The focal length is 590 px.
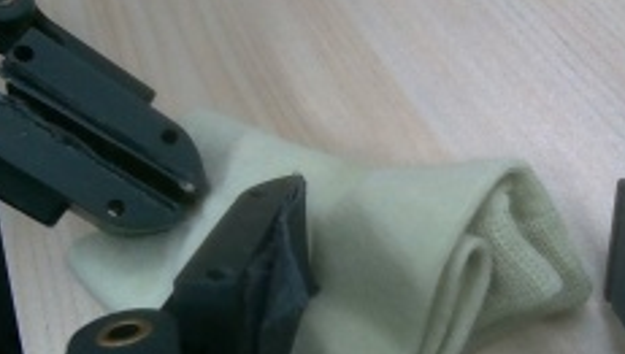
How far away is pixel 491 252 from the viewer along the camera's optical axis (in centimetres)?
9.7

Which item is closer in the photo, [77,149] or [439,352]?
[439,352]

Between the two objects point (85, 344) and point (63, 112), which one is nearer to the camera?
point (85, 344)

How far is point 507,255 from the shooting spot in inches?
3.88

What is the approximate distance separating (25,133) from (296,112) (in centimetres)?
6.3

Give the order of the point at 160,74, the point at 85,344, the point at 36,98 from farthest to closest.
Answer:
the point at 160,74, the point at 36,98, the point at 85,344

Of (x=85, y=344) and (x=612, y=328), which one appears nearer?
(x=85, y=344)

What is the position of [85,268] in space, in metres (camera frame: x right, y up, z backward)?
(-0.047, -0.020, -0.134)

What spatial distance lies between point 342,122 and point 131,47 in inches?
3.05

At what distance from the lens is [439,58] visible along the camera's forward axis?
14.3cm

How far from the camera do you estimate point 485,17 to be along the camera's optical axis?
0.142 metres

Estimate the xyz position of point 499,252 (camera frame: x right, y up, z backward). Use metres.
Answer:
(0.033, -0.013, -0.099)

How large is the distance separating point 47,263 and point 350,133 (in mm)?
85

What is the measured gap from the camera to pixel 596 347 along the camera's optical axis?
0.102 m

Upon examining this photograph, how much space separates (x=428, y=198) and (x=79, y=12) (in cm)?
15.1

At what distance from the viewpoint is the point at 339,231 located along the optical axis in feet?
0.306

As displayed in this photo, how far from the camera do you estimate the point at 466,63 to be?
139 millimetres

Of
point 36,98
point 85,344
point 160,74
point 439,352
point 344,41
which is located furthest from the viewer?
point 160,74

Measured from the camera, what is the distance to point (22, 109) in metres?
0.114

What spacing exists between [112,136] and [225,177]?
2.2cm

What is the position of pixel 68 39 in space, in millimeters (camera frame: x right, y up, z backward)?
(-45, 26, -120)

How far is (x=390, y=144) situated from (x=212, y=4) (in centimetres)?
7.8

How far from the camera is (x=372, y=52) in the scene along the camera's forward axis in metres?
0.151
